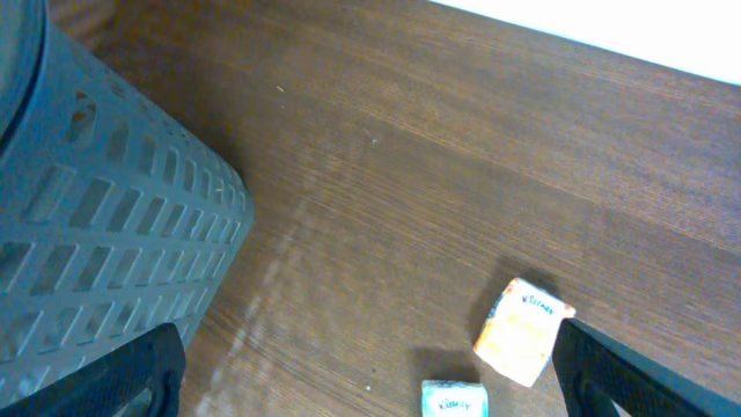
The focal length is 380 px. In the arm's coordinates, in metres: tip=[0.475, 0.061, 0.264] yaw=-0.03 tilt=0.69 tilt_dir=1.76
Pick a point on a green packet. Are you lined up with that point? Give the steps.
Green packet: pixel (456, 399)
Going straight down, the gripper lands at: (417, 304)
Error right in the image ≈ 0.033 m
Error up in the image ≈ -0.076 m
Image right, in the arm's axes = (cos(yaw), sin(yaw)) = (cos(-0.03), sin(-0.03)) = (1.000, -0.030)
Image up, in the arm's axes = (-sin(yaw), cos(yaw)) = (0.030, 1.000)
Move = error right × image right + error up × image up = 0.033 × (1.000, -0.030) + (-0.076) × (0.030, 1.000) = (0.031, -0.077) m
Target = tip + move = (0.475, 0.061) + (0.031, -0.077) = (0.506, -0.016) m
Length of the move = √(0.031² + (-0.077)²) = 0.083 m
Lined up (within 0.02 m)? 0.083 ≥ 0.02, so no
